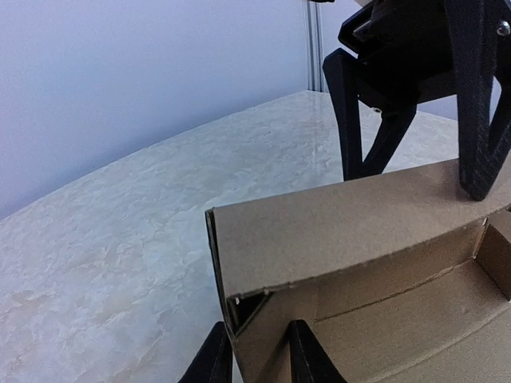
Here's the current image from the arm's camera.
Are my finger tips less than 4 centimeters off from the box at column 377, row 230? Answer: No
